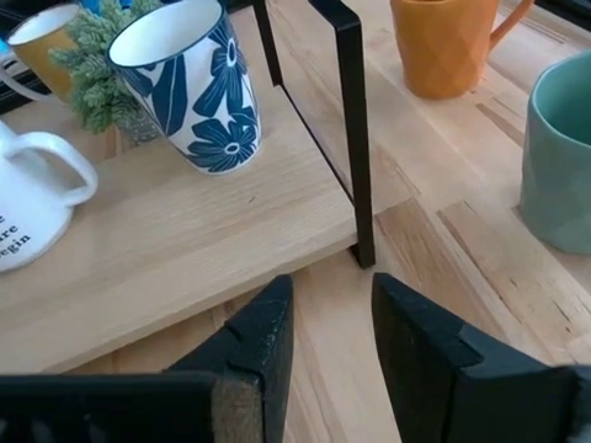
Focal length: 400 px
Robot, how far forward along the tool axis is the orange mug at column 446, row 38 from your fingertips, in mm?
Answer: about 260 mm
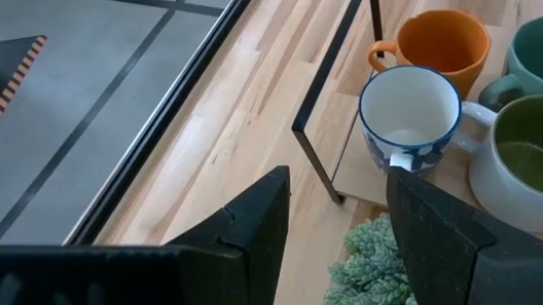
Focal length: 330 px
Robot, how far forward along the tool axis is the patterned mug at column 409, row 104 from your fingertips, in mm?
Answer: about 212 mm
